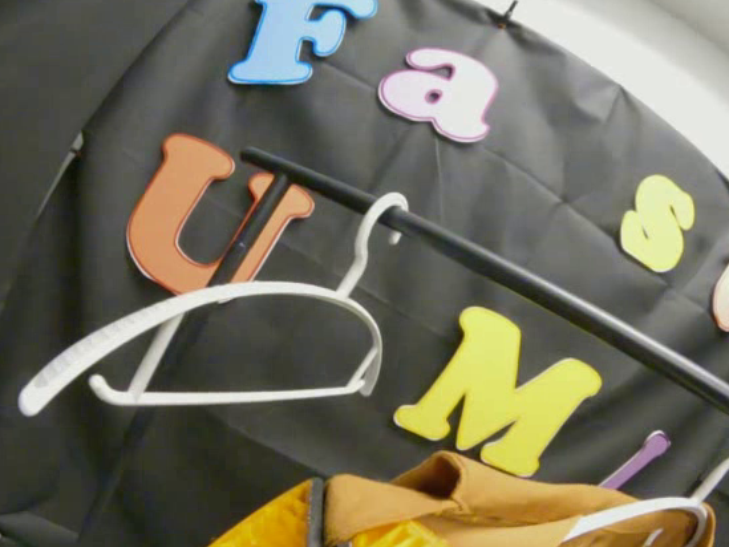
Pixel [316, 82] — depth, in centimetres? Round it.
Answer:
74 cm.
Please report the distance between the lens and pixel [481, 392]. In centimetres, please. Round it.
Answer:
68 cm.
How far off is pixel [586, 251] from whoever took this picture, in centimetres? Round it.
Answer:
72 cm.
Give me the direct distance from pixel [80, 80] to pixel [547, 68]. In centimetres, please. Round it.
Answer:
93 cm.
